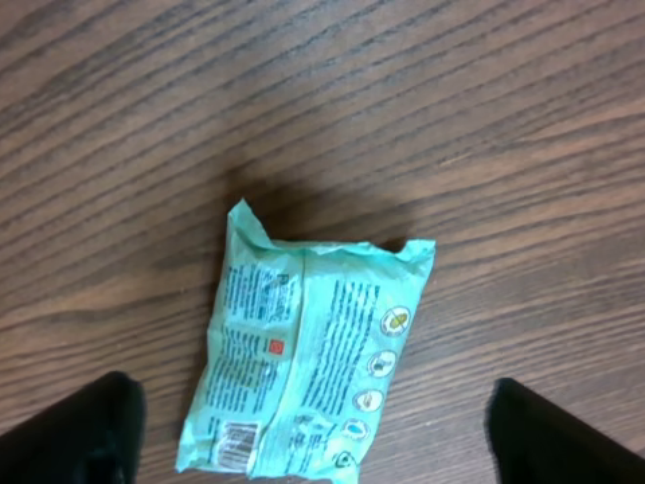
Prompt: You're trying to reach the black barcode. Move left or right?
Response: Aligning the TCP with the black barcode requires a shift to the left.

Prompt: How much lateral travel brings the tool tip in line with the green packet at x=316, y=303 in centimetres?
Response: To be in line with the green packet, the fingertips should slide 0.3 centimetres to the right.

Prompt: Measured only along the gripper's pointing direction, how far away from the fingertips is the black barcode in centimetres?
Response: The axial distance from the jaws to the black barcode is 5.3 centimetres.

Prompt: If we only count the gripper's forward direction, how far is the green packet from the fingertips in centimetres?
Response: Measured along the approach axis, the fingertips are short of the green packet by 5.6 centimetres.

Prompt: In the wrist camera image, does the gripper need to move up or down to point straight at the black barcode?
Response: In this camera frame, the fingers aim at the black barcode once they move down.

